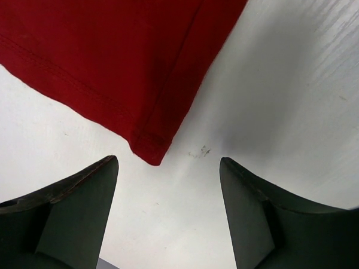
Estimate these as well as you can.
Of the dark red t-shirt at column 107, row 53 and pixel column 237, row 38, the lower depth value goes to pixel column 237, row 38.
The distance between the lens and the bare worktop at column 275, row 107 is 12.6 cm.
The actual distance between the dark red t-shirt at column 107, row 53 and the bare worktop at column 275, row 107 is close to 9.9 cm.
From pixel column 237, row 38 to pixel column 72, row 86 it is 11.1 cm.
The depth of pixel column 84, row 13 is 12.4 cm.
